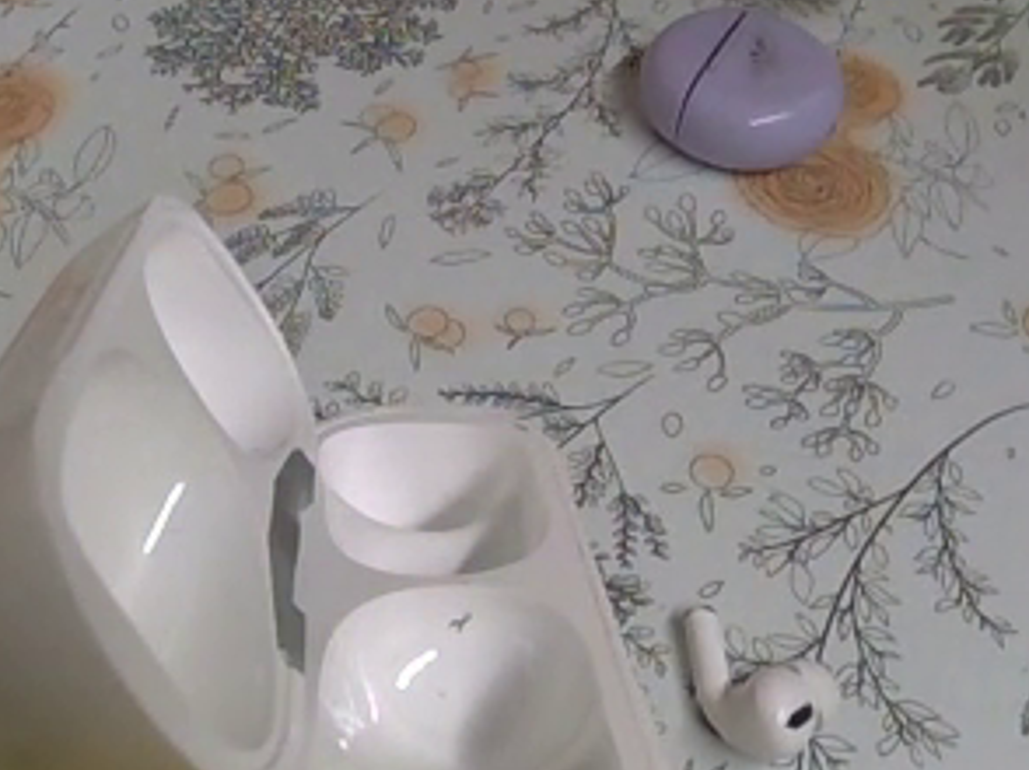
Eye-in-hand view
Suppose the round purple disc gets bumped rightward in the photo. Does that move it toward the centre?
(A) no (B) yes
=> A
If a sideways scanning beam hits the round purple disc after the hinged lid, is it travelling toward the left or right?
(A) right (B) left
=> A
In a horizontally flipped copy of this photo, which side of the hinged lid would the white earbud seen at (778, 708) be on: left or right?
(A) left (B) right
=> A
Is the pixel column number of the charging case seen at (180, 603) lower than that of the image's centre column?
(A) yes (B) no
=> A
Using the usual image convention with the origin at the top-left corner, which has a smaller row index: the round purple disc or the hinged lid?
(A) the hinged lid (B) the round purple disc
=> B
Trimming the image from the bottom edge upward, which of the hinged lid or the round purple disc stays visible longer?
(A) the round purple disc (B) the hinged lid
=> A
